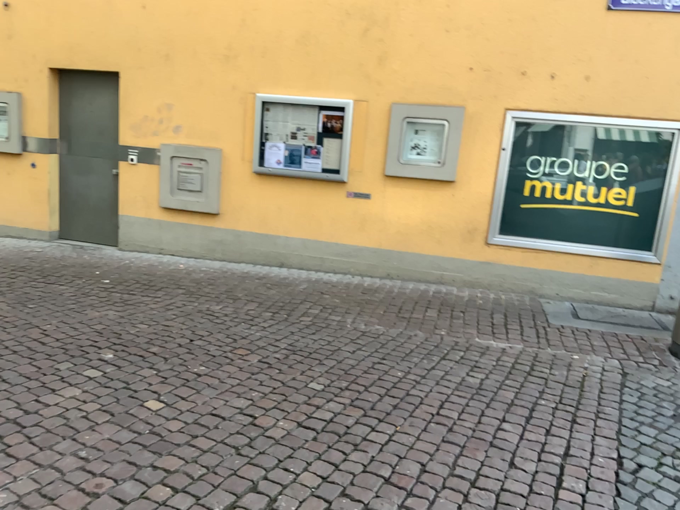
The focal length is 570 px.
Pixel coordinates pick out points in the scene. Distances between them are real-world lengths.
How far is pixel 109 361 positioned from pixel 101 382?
0.99 feet

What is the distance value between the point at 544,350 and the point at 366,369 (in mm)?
1382

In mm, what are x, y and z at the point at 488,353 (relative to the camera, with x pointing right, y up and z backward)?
(1056, -671, -3875)

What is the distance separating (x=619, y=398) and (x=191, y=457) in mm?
2394

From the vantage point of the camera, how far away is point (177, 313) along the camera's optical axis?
14.3 feet

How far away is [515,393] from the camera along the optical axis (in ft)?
10.6

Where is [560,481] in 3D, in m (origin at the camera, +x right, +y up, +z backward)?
(0.95, -0.95, -2.38)

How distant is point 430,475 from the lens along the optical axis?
2.35m

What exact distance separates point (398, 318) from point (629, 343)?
5.76 ft

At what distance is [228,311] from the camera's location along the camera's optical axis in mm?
4512

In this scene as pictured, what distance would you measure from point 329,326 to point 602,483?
2.24 m

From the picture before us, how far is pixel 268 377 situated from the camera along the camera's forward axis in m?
3.27

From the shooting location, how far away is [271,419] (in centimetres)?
277

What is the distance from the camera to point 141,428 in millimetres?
2609

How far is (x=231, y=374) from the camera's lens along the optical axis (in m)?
3.28

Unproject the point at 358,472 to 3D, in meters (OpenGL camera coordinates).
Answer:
(0.10, -0.90, -2.34)

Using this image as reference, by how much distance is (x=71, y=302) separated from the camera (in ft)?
14.5

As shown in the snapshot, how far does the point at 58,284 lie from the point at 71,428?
2773 mm
